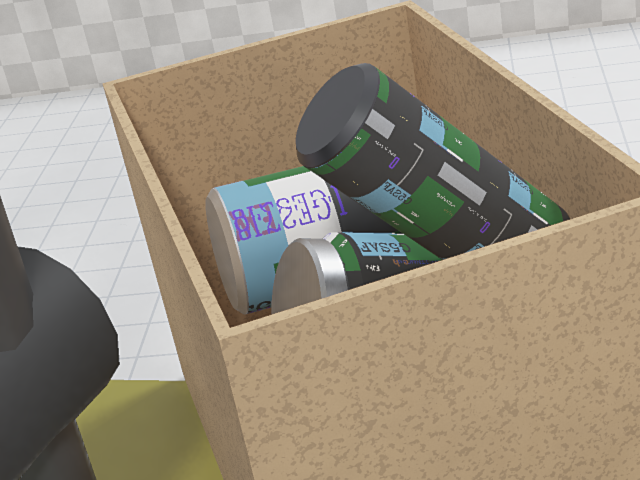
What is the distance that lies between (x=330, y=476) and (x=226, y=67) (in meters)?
0.307

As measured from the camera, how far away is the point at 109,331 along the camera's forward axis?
1.629 ft

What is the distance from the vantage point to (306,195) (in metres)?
0.638

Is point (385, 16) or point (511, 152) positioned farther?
point (385, 16)

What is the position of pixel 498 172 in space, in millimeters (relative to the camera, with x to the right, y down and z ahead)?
(80, -30, 522)

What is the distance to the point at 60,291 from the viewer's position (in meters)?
0.483

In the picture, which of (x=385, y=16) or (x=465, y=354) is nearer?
(x=465, y=354)

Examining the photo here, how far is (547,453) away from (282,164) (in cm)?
29.8

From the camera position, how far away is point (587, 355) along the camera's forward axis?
50.3 cm

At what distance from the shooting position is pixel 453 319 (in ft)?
1.547

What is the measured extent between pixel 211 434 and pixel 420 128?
0.888 ft

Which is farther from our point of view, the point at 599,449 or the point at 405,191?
the point at 599,449

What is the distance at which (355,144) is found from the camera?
1.584 ft

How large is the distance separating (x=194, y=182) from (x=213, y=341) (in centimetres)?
28.1

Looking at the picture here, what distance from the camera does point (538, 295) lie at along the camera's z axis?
18.89 inches

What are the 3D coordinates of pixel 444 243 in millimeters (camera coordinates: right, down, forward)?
(56, 2, 522)

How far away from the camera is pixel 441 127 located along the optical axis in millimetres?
506

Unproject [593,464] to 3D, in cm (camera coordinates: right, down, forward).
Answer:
(12.6, 10.4, 53.5)

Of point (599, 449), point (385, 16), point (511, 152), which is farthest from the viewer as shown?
point (385, 16)

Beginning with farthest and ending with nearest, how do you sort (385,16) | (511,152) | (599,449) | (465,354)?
(385,16), (511,152), (599,449), (465,354)

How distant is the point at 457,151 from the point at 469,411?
0.370ft

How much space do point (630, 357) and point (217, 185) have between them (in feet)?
1.045

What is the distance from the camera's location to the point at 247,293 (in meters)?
0.633
